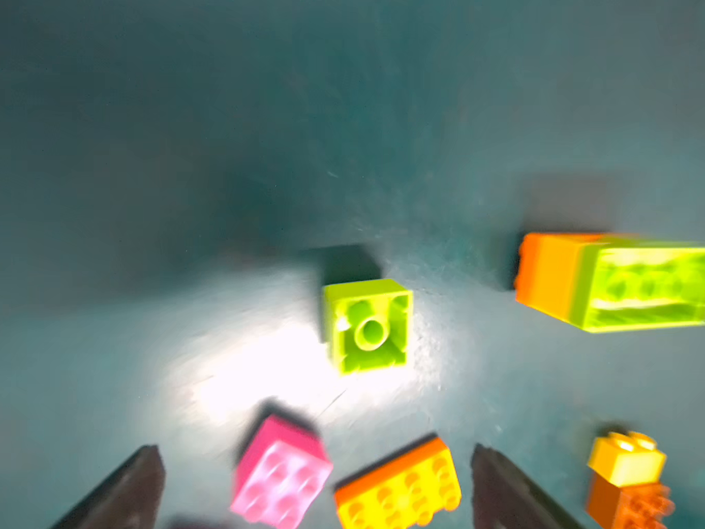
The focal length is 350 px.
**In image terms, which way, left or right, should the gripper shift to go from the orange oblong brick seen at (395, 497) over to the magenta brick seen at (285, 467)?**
Left.

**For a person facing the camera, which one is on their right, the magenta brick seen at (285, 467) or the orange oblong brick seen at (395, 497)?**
The magenta brick.

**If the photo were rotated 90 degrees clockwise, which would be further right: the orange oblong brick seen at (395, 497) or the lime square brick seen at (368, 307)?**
The lime square brick.

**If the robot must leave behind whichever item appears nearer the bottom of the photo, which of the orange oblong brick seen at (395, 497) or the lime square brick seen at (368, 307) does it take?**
The lime square brick.

